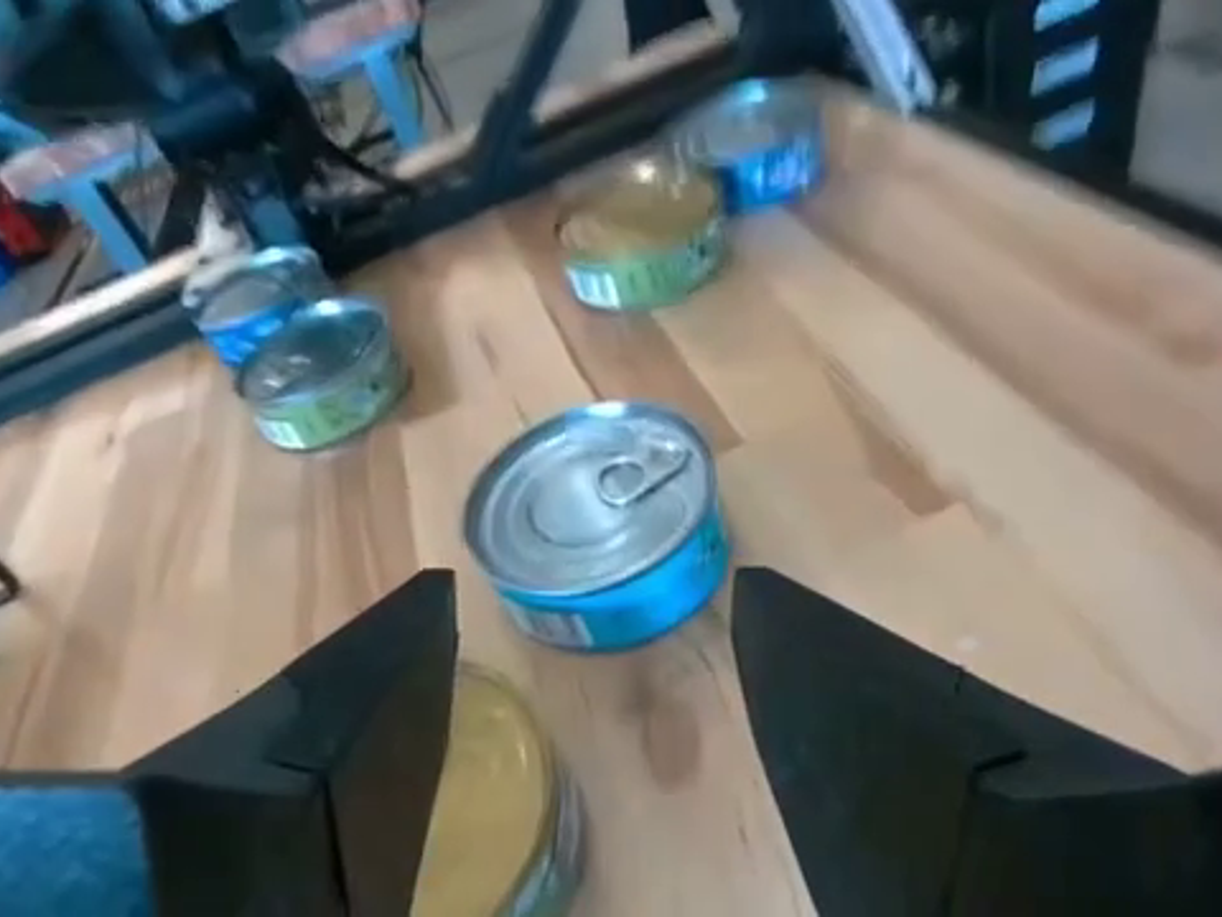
**Question:** Between the silver-lidded can located at (245, 294) and the image centre, which has the smaller pixel x-coordinate, the centre or the object?
**Answer:** the object

**Question:** If the picture were mirrored horizontally, on which side of the gold-lidded can located at (640, 227) would the smaller can located at (324, 378) show up, left or right?
**Answer:** right

**Question:** Does the smaller can located at (324, 378) miss out on being the more distant of it and the larger can located at (594, 536) from the lens?
**Answer:** no

**Question:** Starting your eye at the silver-lidded can located at (245, 294) in the image and moving it to the larger can located at (594, 536), does your gaze move right or left?
**Answer:** right

**Question:** If the larger can located at (594, 536) and the smaller can located at (324, 378) swapped places, would the larger can located at (594, 536) end up farther right in the picture?
**Answer:** no

**Question:** If someone denied that the larger can located at (594, 536) is nearer the camera than the smaller can located at (324, 378), would they be right or wrong?
**Answer:** wrong

